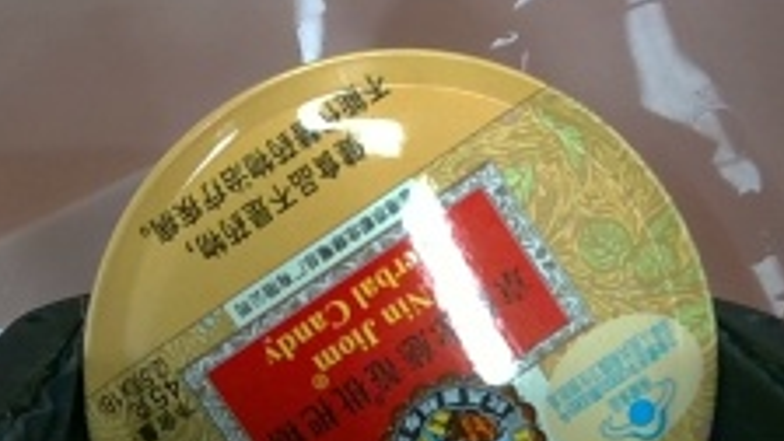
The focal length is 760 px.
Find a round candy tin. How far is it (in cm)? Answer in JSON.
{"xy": [400, 334], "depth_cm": 7.8}
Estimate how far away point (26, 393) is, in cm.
7.2
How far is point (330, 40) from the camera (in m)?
0.18
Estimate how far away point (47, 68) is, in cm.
17.6
